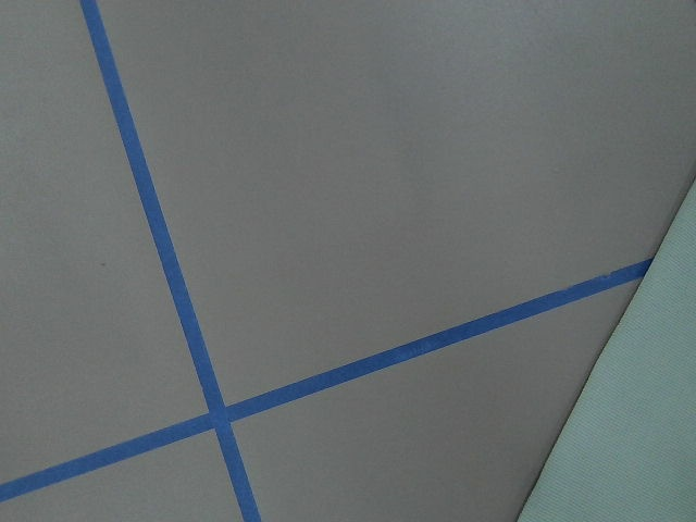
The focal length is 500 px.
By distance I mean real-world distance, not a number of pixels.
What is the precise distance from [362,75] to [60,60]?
197 mm

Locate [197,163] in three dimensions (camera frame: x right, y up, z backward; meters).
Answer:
(-0.098, 0.064, -0.327)

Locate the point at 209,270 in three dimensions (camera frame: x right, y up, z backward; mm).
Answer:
(-89, -5, -323)

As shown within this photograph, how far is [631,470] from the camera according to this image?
32.4cm

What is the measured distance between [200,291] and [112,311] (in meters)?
0.056

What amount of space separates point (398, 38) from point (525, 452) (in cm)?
28.7

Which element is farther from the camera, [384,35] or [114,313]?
[384,35]

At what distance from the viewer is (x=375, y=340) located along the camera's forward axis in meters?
0.326

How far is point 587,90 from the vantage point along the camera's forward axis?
1.131 feet

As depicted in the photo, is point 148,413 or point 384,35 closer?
point 148,413

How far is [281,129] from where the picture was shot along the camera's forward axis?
332 mm

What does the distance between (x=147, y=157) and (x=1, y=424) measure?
0.620ft

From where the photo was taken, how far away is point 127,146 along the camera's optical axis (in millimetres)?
325

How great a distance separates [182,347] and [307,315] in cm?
8.1

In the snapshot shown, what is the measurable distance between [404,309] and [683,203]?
0.673 ft

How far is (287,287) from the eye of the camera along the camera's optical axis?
325 mm

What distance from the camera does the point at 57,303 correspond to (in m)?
0.317

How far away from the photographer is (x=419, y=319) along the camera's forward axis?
32.9 cm

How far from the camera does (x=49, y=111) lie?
32.4 centimetres

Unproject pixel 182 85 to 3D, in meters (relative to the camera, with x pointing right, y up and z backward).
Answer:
(-0.108, 0.116, -0.330)
